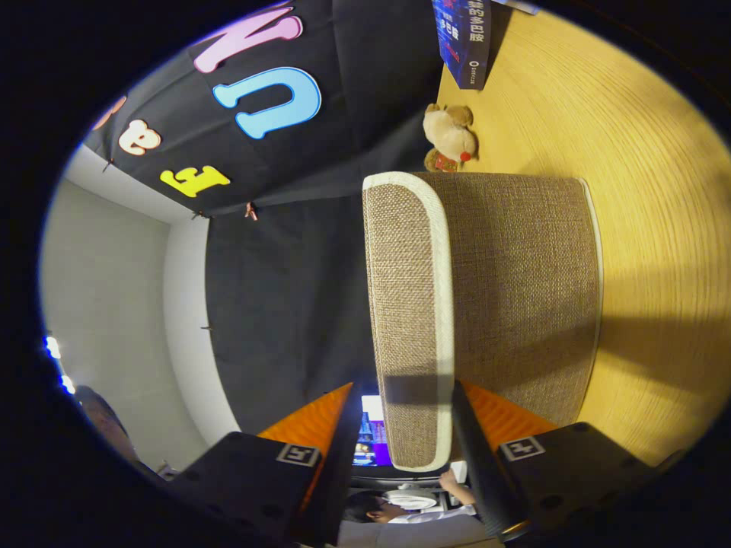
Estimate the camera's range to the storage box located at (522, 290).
13.1 cm

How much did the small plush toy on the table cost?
Can't tell from the photo

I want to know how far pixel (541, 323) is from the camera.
13.0 cm

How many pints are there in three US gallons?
There are 24 US pints in three US gallons.

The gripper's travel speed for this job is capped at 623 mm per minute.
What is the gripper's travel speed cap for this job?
The travel speed cap is 623 mm per minute.

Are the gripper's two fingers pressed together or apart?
Apart

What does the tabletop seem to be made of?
Light wood or wood-look laminate

